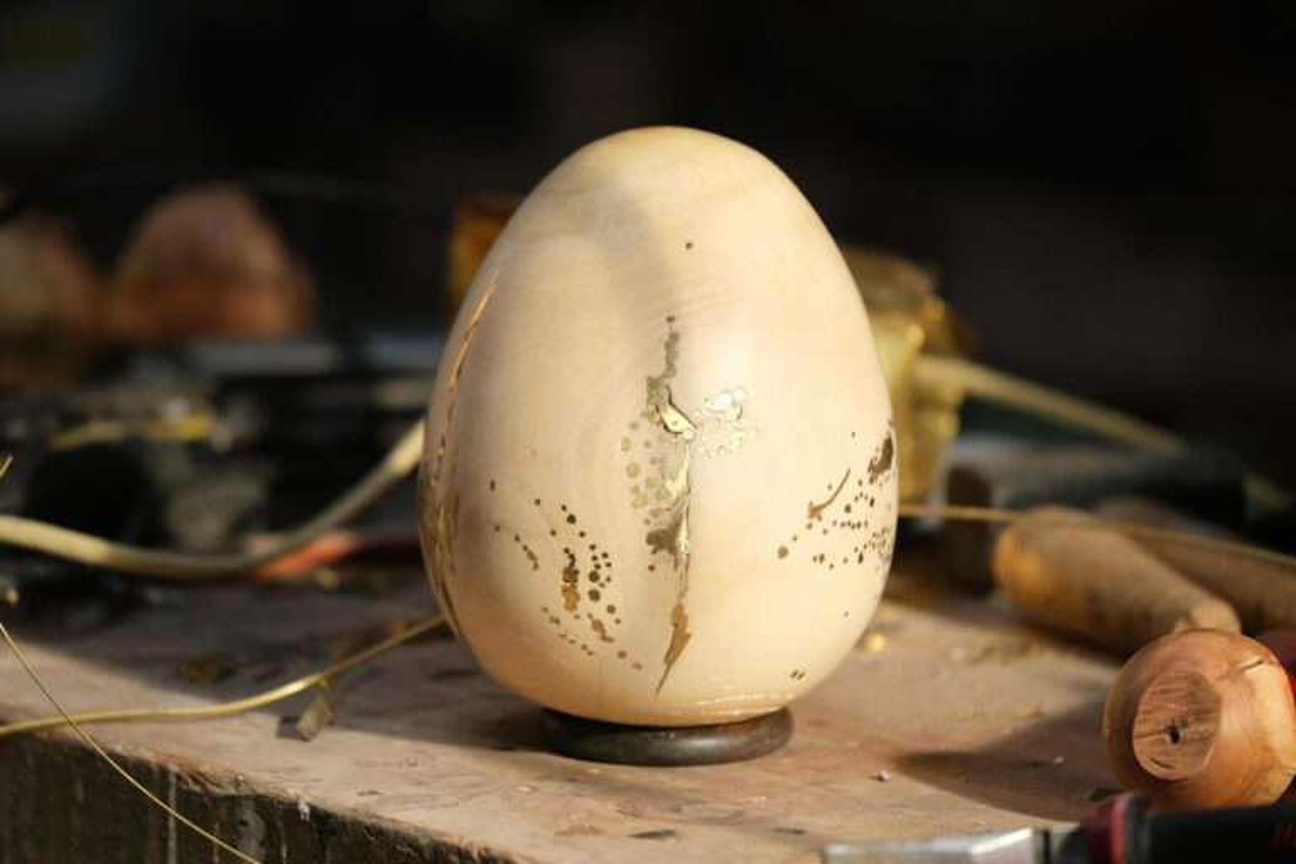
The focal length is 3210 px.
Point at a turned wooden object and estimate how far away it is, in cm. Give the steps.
Pixel: (1097, 583)
Edges: (994, 547), (1236, 630)
Size in the image = sqrt((1236 - 994)**2 + (630 - 547)**2) = 256 px
Real size ~ 6.9 cm
Distance from the camera = focal length * real size / size in the image = 3210 * 6.9 / 256 = 86.5 cm
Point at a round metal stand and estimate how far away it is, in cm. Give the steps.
Pixel: (667, 739)
Edges: (547, 739), (790, 738)
Size in the image = sqrt((790 - 547)**2 + (739 - 738)**2) = 243 px
Real size ~ 5.7 cm
Distance from the camera = focal length * real size / size in the image = 3210 * 5.7 / 243 = 75.3 cm
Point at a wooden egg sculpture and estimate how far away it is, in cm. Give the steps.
Pixel: (662, 442)
Edges: (652, 721), (672, 129)
Size in the image = sqrt((672 - 652)**2 + (721 - 129)**2) = 592 px
Real size ~ 13.5 cm
Distance from the camera = focal length * real size / size in the image = 3210 * 13.5 / 592 = 73.2 cm
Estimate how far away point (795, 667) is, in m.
0.742
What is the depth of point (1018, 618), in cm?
90.5
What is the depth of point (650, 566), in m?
0.724
